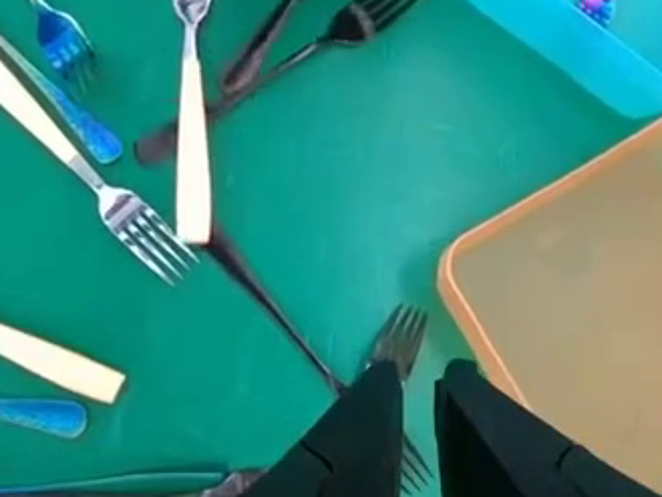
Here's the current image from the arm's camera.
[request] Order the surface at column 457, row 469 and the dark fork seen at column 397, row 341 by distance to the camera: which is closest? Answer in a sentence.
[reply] That would be the surface at column 457, row 469.
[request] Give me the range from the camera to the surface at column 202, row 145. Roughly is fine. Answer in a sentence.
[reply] It's 40 cm away.
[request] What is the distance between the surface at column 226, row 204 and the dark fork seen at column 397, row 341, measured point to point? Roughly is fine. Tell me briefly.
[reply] Roughly 13 cm in a straight line.
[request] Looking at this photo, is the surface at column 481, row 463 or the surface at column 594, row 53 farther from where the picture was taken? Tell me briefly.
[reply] The surface at column 594, row 53.
